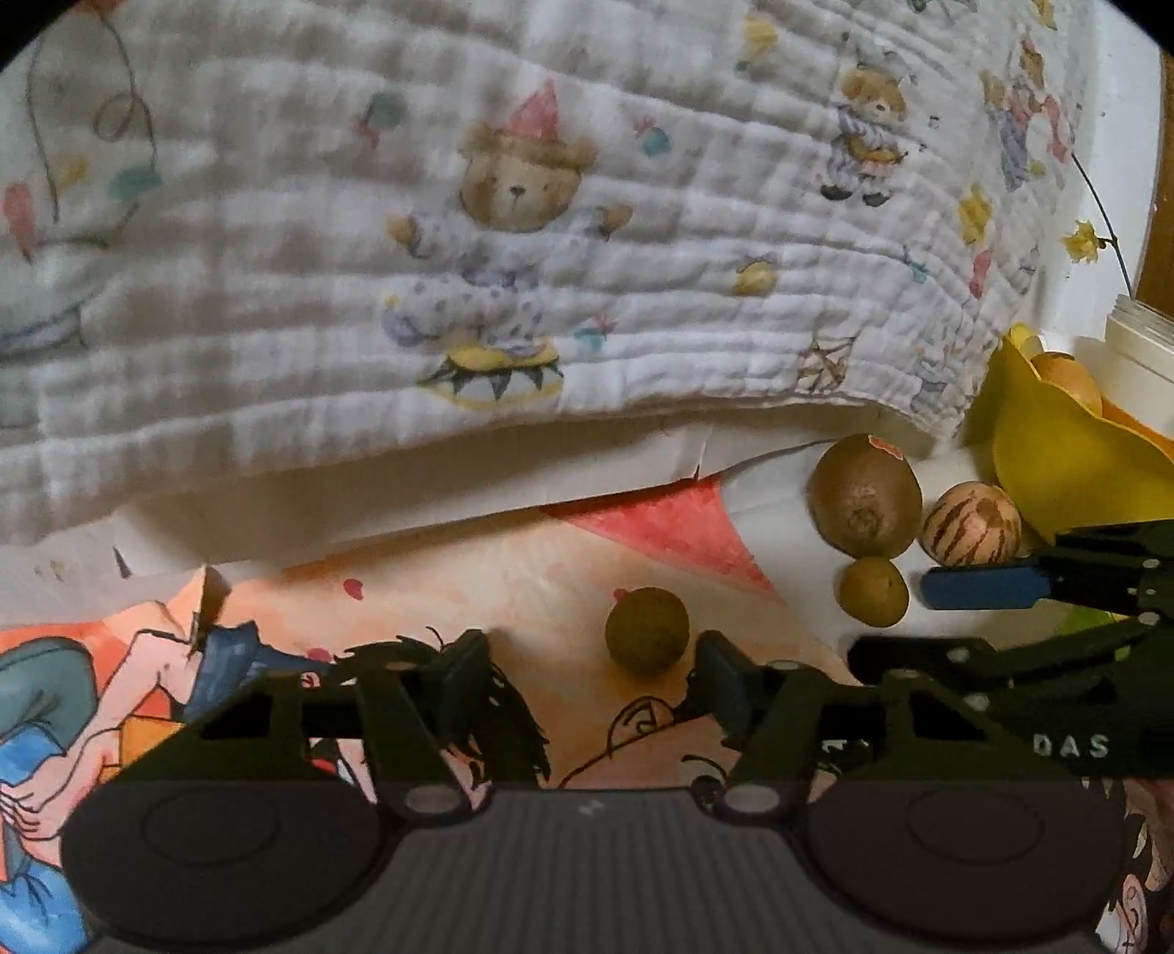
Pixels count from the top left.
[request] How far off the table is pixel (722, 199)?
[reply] 13.2 centimetres.
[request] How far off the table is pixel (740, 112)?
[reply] 15.9 centimetres.
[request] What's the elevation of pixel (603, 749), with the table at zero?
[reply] 0.0 centimetres.
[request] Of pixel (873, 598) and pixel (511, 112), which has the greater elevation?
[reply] Pixel (511, 112).
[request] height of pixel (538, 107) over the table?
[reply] 14.9 centimetres.
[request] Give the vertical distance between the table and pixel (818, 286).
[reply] 11.0 centimetres.
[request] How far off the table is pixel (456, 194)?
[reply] 12.9 centimetres.
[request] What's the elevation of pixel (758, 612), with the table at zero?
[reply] 0.0 centimetres.
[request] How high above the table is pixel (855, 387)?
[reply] 7.2 centimetres.
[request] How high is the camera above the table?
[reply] 15.1 centimetres.
